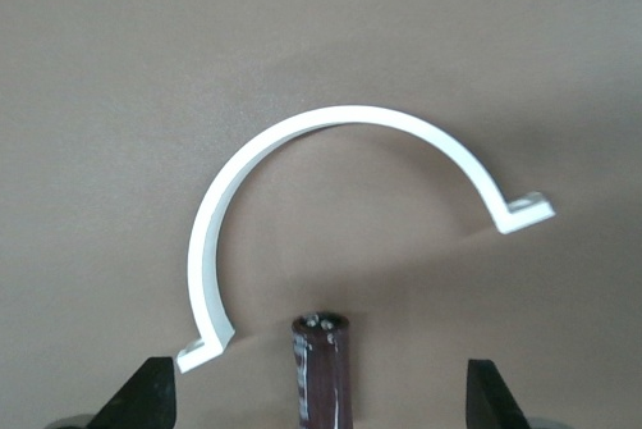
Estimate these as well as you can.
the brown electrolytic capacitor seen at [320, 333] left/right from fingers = 0.005m to the left
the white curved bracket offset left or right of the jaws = 0.093m to the right
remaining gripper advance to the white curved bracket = 0.070m
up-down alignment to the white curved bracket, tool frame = 0.051m up
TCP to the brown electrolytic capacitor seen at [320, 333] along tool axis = 0.078m
